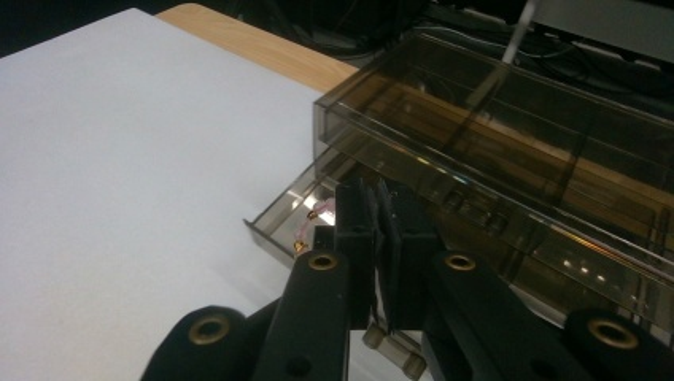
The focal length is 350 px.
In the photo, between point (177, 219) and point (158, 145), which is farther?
point (158, 145)

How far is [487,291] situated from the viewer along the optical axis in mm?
62

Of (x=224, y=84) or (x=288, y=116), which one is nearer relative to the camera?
(x=288, y=116)

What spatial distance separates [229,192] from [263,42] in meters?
0.299

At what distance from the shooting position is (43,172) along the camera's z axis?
12.22 inches

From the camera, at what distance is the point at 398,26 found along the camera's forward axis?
1.563 meters

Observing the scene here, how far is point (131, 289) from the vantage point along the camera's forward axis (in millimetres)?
246

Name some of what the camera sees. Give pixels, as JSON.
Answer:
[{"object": "drawer", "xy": [298, 218]}]

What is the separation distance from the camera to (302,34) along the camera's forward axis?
147.3 cm

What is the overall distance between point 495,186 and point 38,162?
0.385 metres

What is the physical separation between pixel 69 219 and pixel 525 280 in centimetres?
34.2

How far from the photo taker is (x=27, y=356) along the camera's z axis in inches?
8.52

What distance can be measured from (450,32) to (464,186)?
1752 millimetres

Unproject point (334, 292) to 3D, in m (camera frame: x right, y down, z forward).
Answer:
(0.000, 0.019, 0.063)

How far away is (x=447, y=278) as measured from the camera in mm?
66

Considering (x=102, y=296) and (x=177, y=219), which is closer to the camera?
(x=102, y=296)

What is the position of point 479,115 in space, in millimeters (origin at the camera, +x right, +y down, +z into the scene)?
(118, -62, 285)

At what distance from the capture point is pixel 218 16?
54.9 cm
